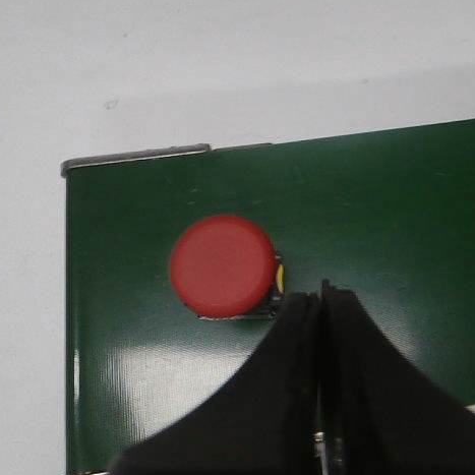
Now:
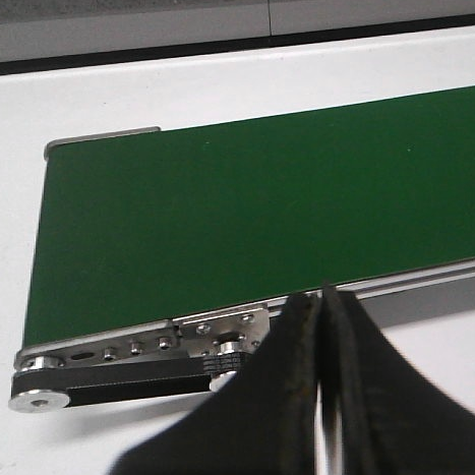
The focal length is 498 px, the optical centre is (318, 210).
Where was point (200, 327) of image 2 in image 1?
hidden
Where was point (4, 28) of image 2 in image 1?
out of view
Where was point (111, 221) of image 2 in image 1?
[156, 295]
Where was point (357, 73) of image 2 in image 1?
[456, 10]
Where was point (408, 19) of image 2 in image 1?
out of view
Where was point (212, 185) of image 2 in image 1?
[279, 246]
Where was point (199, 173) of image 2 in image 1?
[263, 225]
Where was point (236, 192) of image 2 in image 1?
[310, 260]
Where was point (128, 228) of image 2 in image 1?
[178, 308]
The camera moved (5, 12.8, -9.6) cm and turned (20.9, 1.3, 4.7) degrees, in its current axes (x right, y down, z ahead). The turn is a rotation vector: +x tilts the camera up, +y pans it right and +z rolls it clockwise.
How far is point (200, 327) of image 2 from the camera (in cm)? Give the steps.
Match in image 1: hidden, so can't triangulate
Depth by eye ~ 27.7 cm
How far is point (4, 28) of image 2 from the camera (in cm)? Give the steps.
Match in image 1: out of view, so can't triangulate
Depth by eye ~ 47.4 cm
